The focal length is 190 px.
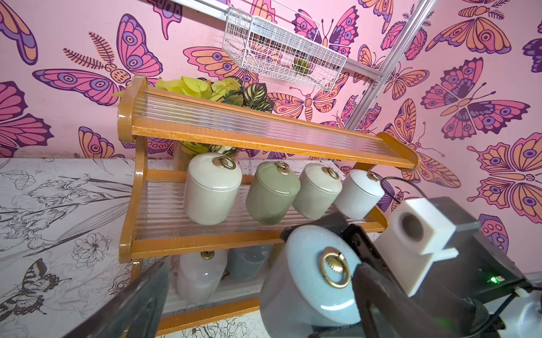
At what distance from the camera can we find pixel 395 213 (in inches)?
6.60

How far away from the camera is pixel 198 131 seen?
20.3 centimetres

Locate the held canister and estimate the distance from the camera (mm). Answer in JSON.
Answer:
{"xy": [317, 278], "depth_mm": 146}

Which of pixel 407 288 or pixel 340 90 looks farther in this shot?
pixel 340 90

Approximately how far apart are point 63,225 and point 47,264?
7.3 cm

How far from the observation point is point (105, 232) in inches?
14.72

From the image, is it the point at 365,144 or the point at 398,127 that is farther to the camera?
the point at 398,127

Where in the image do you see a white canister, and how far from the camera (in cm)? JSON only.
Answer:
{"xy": [202, 272], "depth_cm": 28.5}

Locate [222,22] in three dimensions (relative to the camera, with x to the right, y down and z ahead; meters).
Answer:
(-0.098, -0.332, 0.467)

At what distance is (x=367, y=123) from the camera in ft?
2.843

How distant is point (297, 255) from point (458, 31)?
2.767ft

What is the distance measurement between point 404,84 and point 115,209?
39.02 inches

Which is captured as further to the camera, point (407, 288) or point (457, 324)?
point (457, 324)

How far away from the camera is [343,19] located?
0.592 meters

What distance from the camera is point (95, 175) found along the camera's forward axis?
1.518 feet

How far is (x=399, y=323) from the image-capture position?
6.9cm

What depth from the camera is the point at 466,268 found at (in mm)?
182

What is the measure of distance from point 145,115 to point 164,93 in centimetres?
6.2

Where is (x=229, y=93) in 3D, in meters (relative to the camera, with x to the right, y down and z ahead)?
(-0.081, -0.169, 0.471)
